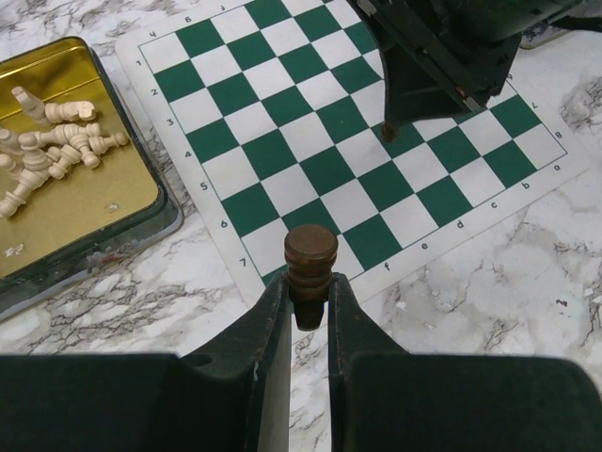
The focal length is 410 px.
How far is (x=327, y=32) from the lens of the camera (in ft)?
1.33

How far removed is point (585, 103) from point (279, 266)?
1.102 feet

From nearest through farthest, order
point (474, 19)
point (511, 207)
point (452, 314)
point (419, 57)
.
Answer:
point (474, 19) < point (419, 57) < point (452, 314) < point (511, 207)

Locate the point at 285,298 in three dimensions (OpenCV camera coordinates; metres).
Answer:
(-0.004, 0.021, 0.119)

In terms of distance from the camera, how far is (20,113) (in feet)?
1.23

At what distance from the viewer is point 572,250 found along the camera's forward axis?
0.33m

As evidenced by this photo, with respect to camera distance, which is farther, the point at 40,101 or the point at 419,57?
the point at 40,101

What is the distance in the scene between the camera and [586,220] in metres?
0.34

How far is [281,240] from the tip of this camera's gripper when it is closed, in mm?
187

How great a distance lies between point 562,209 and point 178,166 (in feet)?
1.10

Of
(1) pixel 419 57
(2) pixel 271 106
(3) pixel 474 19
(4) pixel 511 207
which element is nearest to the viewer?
(3) pixel 474 19

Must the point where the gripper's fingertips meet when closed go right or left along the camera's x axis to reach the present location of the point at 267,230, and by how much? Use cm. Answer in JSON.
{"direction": "left", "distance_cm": 3.1}

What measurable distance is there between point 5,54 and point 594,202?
560 mm

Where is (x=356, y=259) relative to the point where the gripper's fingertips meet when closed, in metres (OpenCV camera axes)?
(0.041, 0.006, 0.179)

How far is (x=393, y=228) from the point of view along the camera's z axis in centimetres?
33.6

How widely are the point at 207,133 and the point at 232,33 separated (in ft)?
0.38

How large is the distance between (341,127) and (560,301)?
0.24 metres

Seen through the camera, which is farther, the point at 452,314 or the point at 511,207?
the point at 511,207

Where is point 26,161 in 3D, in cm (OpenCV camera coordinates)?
(-21.4, -5.0, 33.3)

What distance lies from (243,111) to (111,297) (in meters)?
0.19

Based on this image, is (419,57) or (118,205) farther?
(118,205)

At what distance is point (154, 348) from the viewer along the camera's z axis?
30.9 cm

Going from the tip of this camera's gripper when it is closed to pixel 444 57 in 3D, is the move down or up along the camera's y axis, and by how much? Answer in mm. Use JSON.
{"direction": "up", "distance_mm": 106}

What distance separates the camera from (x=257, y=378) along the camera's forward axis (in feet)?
0.21

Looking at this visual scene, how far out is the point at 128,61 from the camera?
0.40m

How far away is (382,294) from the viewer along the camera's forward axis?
319 millimetres

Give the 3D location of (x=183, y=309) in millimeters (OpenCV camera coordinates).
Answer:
(-89, 64, 319)
